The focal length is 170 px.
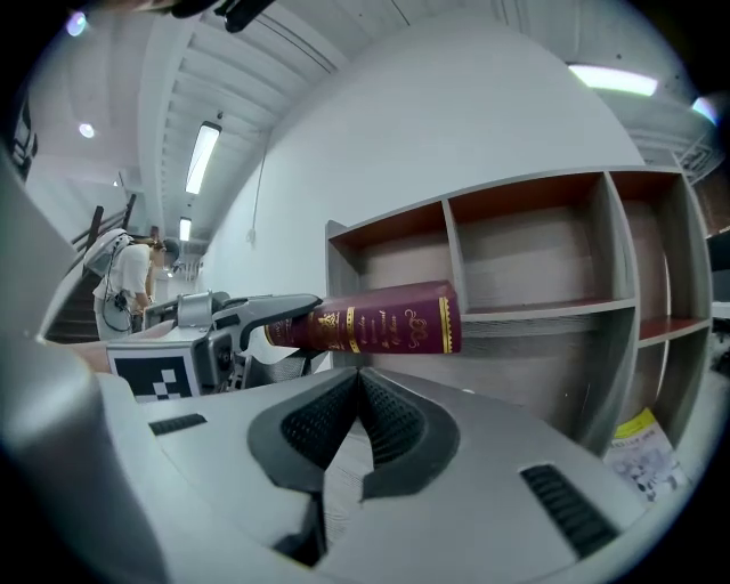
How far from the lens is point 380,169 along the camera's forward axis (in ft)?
1.917

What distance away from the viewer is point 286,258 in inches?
36.96

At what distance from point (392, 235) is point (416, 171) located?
0.868 feet

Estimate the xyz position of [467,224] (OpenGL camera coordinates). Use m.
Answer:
(0.249, 0.156, -0.369)

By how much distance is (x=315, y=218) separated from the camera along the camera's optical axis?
2.625 feet

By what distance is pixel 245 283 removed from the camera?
4.374 feet

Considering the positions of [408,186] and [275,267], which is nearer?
[408,186]

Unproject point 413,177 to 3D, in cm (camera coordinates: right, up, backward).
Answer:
(16.2, 36.8, -50.4)

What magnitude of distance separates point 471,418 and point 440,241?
43.9 centimetres

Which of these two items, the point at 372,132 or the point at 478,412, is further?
the point at 372,132

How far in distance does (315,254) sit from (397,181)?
476 millimetres

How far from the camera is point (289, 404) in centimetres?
6.1

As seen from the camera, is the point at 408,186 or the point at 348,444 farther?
the point at 408,186

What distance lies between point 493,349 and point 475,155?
0.539 meters

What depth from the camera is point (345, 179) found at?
0.694 meters

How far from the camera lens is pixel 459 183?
0.417 meters

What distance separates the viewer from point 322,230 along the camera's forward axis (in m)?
0.765
